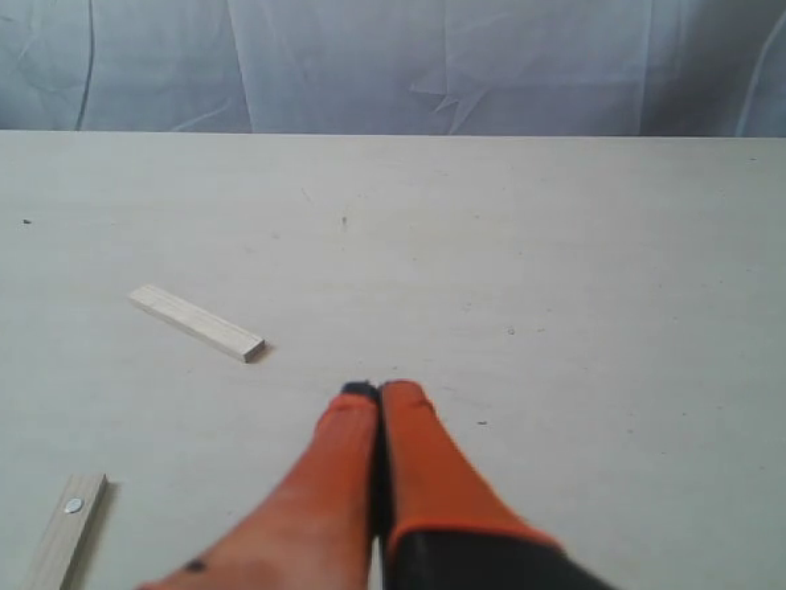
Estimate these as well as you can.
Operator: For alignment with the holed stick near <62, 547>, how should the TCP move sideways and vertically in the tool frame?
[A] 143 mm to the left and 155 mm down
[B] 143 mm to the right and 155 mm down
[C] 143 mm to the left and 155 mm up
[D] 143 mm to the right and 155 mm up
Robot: A
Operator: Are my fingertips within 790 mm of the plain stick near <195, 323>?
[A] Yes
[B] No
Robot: A
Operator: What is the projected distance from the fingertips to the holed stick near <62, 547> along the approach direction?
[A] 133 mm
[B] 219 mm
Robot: A
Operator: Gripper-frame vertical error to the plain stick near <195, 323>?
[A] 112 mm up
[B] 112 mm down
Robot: B
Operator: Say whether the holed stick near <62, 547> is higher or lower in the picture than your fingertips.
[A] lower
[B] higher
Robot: A
